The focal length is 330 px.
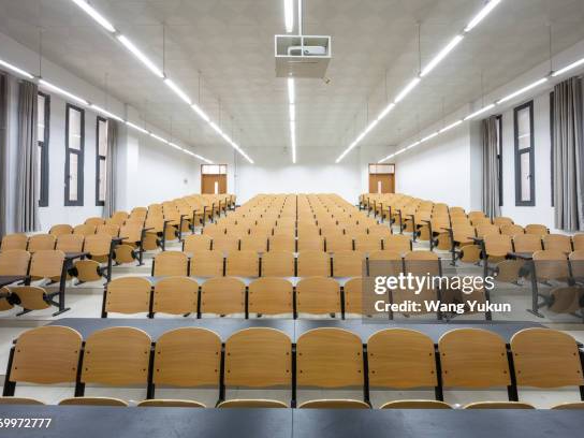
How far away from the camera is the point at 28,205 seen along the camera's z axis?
274 inches

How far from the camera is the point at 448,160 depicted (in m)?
12.2

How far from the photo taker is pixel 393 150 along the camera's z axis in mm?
17703

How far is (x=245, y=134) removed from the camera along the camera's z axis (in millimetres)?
15149

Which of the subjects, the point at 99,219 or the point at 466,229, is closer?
the point at 466,229

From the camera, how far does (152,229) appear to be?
678 centimetres

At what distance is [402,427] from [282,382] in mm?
896

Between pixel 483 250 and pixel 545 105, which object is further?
pixel 545 105

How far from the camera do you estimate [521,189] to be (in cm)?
890

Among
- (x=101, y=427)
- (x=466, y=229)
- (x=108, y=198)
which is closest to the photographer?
(x=101, y=427)

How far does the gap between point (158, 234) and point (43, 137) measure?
12.0ft

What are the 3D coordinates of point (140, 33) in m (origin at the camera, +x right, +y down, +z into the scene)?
(-2.72, -3.33, 6.09)

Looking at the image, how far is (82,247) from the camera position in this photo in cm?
539

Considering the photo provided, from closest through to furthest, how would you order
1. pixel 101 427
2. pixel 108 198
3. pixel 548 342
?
1. pixel 101 427
2. pixel 548 342
3. pixel 108 198

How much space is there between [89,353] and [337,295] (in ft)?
6.71

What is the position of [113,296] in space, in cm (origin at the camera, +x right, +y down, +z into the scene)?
(-175, 76, 334)

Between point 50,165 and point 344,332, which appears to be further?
point 50,165

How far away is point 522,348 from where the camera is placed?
2.11 m

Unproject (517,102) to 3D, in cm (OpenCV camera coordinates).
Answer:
(593, -305, 856)

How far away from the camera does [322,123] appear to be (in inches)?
511

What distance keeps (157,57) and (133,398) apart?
6.65 m

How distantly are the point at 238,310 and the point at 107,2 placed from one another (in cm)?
515

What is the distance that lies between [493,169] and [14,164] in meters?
11.7
